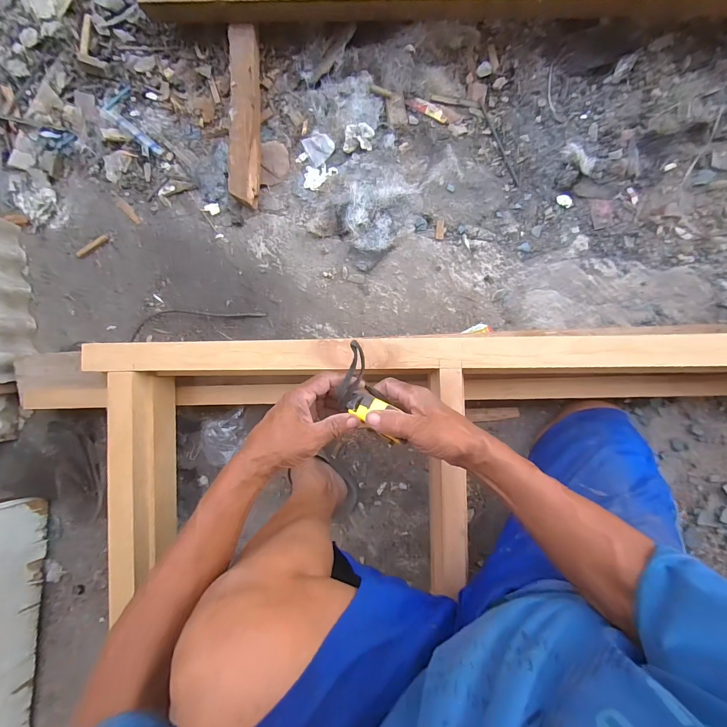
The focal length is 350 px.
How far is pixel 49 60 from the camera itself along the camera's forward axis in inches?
29.78

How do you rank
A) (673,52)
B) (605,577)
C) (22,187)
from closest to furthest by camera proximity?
(605,577) < (673,52) < (22,187)

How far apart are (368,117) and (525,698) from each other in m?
0.888

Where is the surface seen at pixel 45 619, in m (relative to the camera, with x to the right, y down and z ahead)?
(-0.661, 0.532, 0.736)

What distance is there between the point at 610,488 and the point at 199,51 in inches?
43.59

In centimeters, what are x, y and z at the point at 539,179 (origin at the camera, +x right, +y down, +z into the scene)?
(35.3, -36.8, 70.9)

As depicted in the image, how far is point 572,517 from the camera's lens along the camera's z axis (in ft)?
1.110

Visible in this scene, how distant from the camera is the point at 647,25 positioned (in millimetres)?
661

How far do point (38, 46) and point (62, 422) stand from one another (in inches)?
31.45

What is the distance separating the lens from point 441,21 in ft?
2.246

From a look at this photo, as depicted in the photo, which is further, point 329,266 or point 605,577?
point 329,266

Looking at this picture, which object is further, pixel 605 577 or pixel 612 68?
pixel 612 68

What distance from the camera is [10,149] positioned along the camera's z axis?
2.565 feet

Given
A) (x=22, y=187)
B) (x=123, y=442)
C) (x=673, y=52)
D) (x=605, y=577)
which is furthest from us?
(x=22, y=187)

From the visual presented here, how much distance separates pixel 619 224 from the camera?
693mm

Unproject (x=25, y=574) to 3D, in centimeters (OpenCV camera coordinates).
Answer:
(-67.9, 42.4, 71.0)

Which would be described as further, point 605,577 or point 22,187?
point 22,187

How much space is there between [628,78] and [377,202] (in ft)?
1.764

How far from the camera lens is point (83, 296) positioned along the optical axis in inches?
30.25

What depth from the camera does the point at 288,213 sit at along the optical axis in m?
0.722

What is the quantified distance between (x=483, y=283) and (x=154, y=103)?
78.2cm

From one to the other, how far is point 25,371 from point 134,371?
321mm

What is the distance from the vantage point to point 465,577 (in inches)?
20.63
